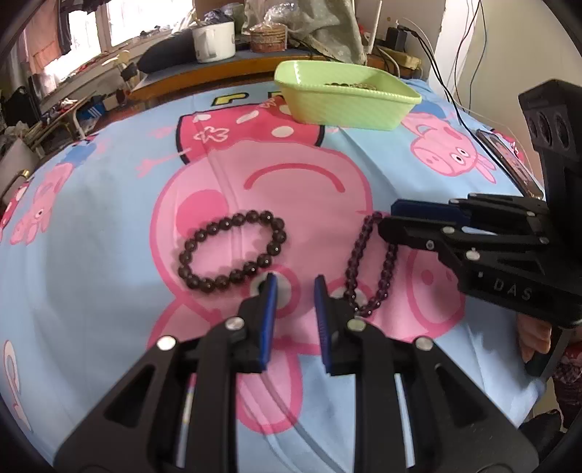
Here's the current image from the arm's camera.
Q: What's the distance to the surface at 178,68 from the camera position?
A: 13.5 in
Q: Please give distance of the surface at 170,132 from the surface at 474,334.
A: 14.4 in
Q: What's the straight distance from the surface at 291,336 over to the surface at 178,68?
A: 21.0 in
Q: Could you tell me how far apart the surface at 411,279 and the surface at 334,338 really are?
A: 3.2 in
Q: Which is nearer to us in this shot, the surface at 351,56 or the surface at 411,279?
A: The surface at 411,279
